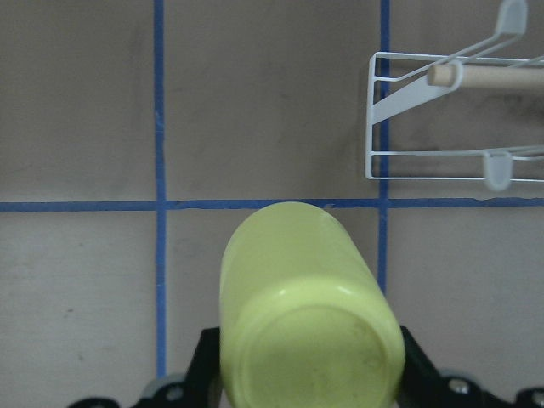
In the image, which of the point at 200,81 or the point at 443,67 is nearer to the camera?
the point at 443,67

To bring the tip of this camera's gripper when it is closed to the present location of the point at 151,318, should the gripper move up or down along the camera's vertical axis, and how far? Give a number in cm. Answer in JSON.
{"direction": "down", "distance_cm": 6.4}

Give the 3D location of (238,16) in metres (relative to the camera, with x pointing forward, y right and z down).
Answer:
(0.409, -0.037, -0.194)

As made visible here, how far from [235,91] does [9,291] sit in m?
0.314

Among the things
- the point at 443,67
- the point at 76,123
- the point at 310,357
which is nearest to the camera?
the point at 310,357

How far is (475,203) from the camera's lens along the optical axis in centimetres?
43.6

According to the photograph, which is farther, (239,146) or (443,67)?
(239,146)

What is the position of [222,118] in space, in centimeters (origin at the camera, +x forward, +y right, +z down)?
(41.4, -5.4, -8.9)

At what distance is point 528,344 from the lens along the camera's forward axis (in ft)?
1.478

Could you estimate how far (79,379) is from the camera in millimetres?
419

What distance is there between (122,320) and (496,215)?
42.3 cm

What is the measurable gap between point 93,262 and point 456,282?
39.5 centimetres

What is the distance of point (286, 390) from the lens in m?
0.132

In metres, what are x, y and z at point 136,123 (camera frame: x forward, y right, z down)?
(0.409, -0.142, -0.083)

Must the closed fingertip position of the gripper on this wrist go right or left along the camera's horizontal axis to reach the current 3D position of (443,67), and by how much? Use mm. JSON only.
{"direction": "right", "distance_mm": 95}

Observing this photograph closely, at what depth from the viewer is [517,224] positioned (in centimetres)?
44.1

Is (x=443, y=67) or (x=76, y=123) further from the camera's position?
(x=76, y=123)

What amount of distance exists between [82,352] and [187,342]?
0.364 ft

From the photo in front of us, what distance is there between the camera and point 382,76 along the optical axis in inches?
16.54

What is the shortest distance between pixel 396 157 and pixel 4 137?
0.408 m

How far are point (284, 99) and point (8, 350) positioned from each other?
393 millimetres

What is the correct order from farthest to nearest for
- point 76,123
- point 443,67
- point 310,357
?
point 76,123, point 443,67, point 310,357

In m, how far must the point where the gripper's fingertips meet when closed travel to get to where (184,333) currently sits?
0.297

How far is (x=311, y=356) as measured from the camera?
0.129 metres

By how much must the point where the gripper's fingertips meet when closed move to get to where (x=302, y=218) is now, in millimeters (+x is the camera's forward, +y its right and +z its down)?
(17, 1, -51)

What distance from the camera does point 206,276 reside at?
42.2 centimetres

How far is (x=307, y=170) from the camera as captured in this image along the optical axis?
422mm
